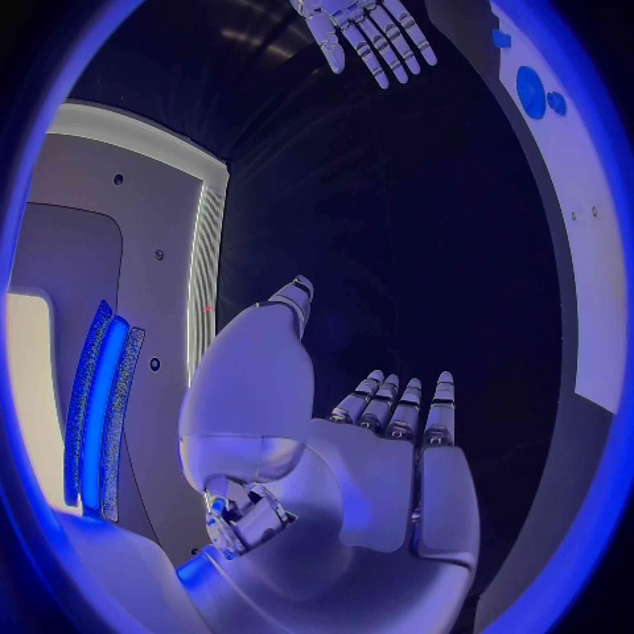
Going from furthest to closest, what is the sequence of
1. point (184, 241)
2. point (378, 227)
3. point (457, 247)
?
point (184, 241) > point (378, 227) > point (457, 247)

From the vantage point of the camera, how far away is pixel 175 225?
121.9 cm

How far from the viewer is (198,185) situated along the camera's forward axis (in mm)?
1393

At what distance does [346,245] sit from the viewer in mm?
645

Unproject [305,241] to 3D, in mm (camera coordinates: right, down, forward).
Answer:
(-64, -273, 767)

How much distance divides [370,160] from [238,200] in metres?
1.033

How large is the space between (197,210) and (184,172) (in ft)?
1.237

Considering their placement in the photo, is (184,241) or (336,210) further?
(184,241)

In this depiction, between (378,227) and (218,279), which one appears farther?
(218,279)

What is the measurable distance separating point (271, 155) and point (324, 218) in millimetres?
622

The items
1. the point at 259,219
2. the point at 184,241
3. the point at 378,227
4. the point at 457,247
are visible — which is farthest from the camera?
the point at 184,241

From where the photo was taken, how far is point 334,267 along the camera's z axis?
0.675 meters

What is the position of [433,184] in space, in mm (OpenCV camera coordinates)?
(367, -346, 449)

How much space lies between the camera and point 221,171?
1.403m

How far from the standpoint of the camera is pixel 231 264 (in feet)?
3.912

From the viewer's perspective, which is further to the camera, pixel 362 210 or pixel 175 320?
pixel 175 320

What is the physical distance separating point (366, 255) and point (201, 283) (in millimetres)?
1437

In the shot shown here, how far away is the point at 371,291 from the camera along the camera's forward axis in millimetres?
580

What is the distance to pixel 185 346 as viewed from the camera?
1270 mm

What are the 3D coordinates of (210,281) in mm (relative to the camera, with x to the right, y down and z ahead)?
(-970, -254, 1402)

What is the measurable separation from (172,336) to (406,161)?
1764 mm

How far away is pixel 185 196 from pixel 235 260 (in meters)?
0.952

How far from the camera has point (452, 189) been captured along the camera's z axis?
0.414m
